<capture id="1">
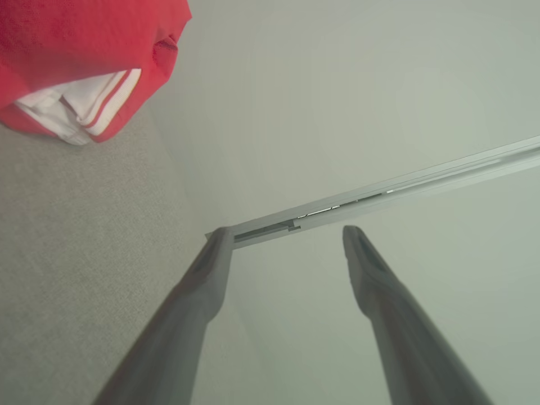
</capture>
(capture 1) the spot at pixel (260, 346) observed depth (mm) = 819
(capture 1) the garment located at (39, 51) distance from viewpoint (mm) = 151
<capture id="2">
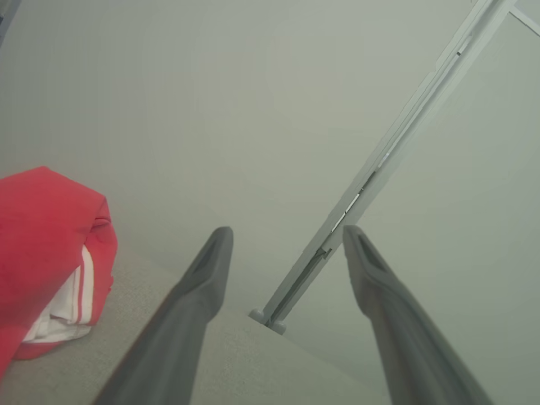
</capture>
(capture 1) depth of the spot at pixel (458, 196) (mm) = 663
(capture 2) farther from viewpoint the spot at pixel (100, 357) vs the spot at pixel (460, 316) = spot at pixel (460, 316)
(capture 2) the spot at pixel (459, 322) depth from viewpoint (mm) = 709
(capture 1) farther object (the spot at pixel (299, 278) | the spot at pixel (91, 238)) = spot at pixel (299, 278)
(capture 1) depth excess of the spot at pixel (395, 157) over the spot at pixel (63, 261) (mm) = 469
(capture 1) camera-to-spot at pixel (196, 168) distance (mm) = 690
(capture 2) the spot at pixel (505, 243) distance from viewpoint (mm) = 667
